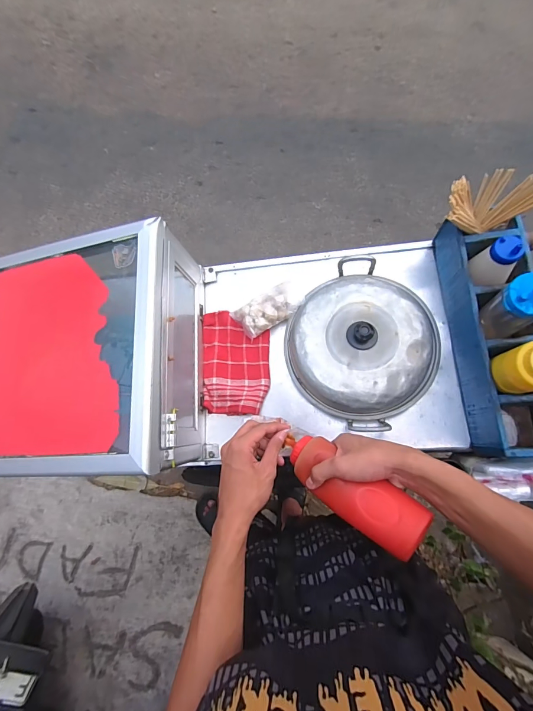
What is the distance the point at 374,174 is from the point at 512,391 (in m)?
1.609

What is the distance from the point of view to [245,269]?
0.727m

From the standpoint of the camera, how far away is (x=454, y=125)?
1.820m

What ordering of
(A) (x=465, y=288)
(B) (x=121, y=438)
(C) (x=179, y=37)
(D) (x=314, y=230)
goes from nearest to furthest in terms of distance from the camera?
(B) (x=121, y=438) → (A) (x=465, y=288) → (D) (x=314, y=230) → (C) (x=179, y=37)

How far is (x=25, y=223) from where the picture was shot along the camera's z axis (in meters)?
1.565

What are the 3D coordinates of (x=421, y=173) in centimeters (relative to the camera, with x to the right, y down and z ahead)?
(78.5, -91.9, 170.5)

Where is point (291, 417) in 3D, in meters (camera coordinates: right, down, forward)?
(0.049, 0.119, 0.652)

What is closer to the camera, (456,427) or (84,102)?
(456,427)

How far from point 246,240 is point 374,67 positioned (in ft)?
4.289

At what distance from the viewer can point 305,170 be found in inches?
68.08

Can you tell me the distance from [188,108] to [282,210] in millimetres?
760

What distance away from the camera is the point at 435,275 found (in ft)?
2.155

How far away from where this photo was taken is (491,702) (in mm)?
233

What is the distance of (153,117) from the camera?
5.719ft

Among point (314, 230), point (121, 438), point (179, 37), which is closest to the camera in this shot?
point (121, 438)

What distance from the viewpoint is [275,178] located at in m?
1.696

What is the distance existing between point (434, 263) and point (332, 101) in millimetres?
1680

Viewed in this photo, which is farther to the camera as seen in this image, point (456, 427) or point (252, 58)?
point (252, 58)

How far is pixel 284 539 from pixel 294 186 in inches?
63.66

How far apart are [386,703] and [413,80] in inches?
100.70

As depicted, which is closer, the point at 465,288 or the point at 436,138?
the point at 465,288

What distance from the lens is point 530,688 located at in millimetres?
784

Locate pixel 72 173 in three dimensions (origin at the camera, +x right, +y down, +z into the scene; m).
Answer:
(-0.962, -0.901, 1.671)
